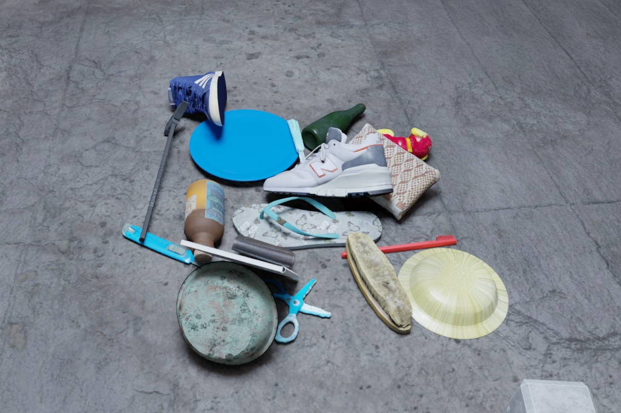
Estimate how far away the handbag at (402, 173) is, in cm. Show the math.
Opposite edges: (349, 141), (420, 197)
True span across the line of sight ≈ 17.2 cm
Span in pixels = √((420 - 349)² + (197 - 141)²) = 90 px
Focal length ≈ 560 px
Depth = focal length · true span / span in pixels = 560 · 17.2 / 90 = 107.0 cm
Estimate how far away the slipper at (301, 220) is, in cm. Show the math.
Opposite edges: (232, 220), (381, 234)
True span across the line of sight ≈ 26.5 cm
Span in pixels = √((381 - 232)² + (234 - 220)²) = 150 px
Depth = focal length · true span / span in pixels = 560 · 26.5 / 150 = 98.9 cm
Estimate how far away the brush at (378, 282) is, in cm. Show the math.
Opposite edges: (353, 232), (404, 334)
True span across the line of sight ≈ 18.6 cm
Span in pixels = √((404 - 353)² + (334 - 232)²) = 114 px
Depth = focal length · true span / span in pixels = 560 · 18.6 / 114 = 91.4 cm
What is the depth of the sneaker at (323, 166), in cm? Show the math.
Opposite edges: (263, 183), (392, 189)
True span across the line of sight ≈ 23.5 cm
Span in pixels = √((392 - 263)² + (189 - 183)²) = 129 px
Depth = focal length · true span / span in pixels = 560 · 23.5 / 129 = 102.0 cm
